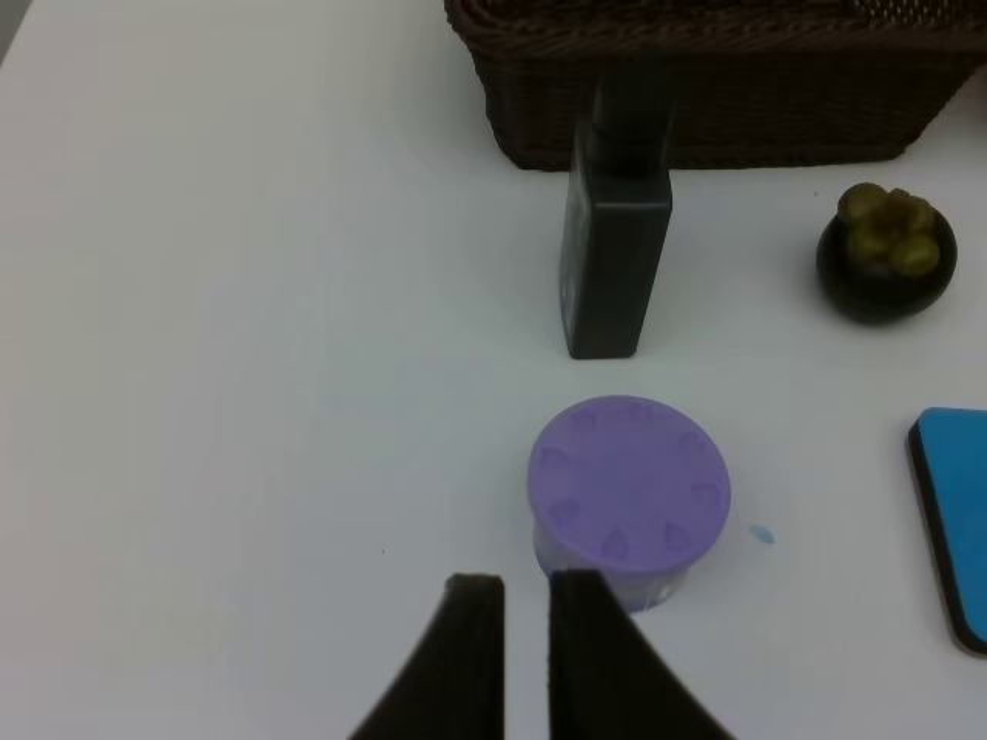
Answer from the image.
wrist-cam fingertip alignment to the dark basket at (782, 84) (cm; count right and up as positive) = (+13.7, +2.6)
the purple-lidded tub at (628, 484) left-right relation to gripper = right
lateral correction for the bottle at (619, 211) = right
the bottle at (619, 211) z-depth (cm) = 36.9
